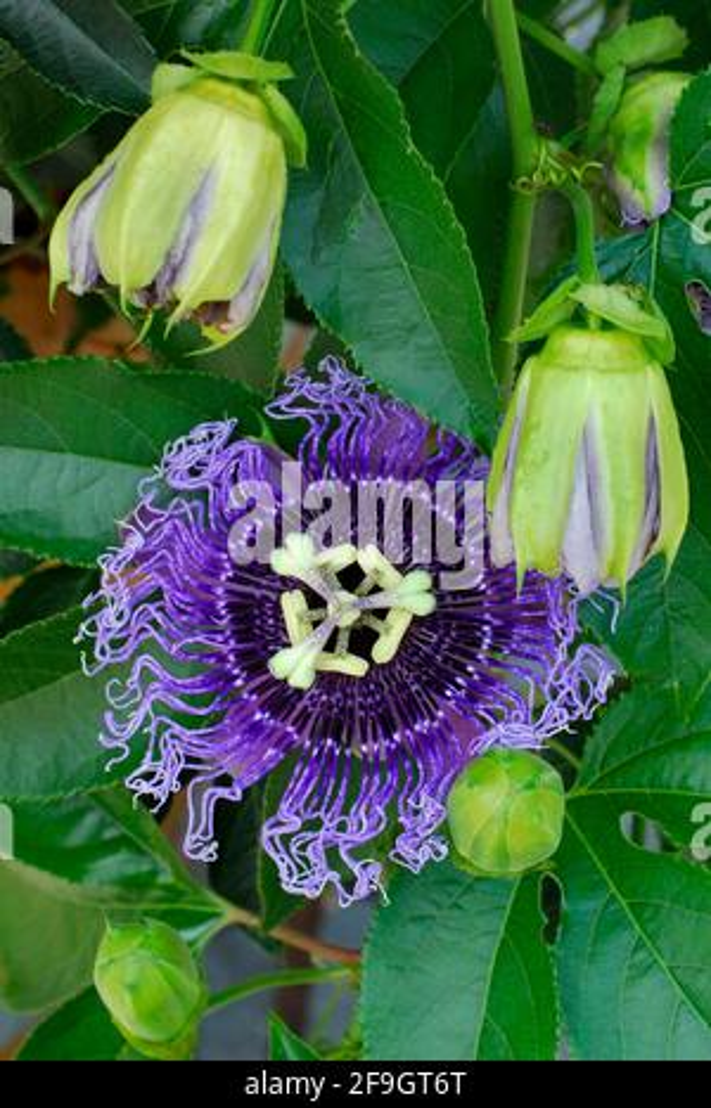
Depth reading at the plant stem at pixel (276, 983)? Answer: 21.6 inches.
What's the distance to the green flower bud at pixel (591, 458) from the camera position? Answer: 16.1 inches.
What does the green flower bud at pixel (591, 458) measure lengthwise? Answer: 1.9 inches.
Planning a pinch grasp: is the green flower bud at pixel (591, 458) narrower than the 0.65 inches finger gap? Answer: No.
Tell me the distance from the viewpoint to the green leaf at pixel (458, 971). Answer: 18.6 inches.
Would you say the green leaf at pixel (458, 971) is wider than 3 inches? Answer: No.
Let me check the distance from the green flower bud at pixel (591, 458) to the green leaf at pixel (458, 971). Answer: 4.5 inches.
